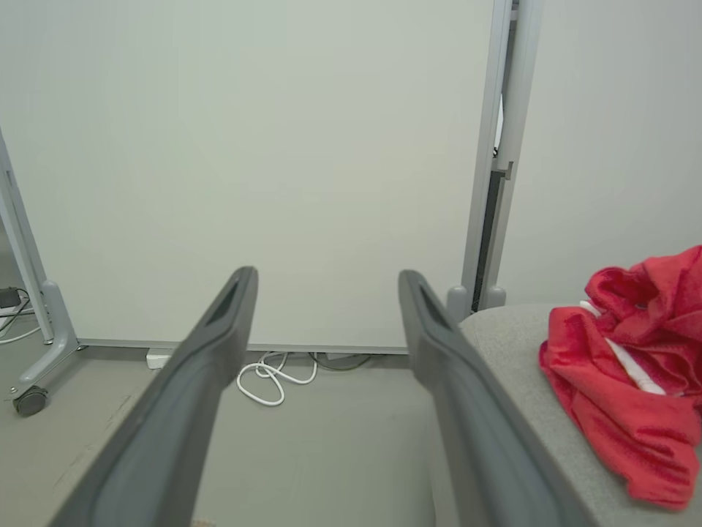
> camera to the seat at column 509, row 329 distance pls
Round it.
Somewhere near 45 centimetres.
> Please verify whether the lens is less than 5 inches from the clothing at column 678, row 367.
no
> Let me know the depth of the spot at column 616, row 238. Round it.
About 73 centimetres from the camera.
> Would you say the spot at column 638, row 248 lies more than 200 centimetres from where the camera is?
no
